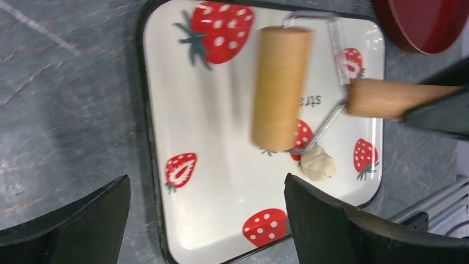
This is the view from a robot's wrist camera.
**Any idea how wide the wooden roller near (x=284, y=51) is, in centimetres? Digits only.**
3.6

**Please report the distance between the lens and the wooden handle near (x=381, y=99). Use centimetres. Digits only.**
18.6

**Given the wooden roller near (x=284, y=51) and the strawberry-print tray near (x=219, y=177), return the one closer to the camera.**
wooden roller

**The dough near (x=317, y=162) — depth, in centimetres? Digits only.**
32.3

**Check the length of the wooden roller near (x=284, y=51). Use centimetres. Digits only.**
9.3

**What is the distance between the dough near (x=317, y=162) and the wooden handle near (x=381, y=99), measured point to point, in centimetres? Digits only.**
14.6

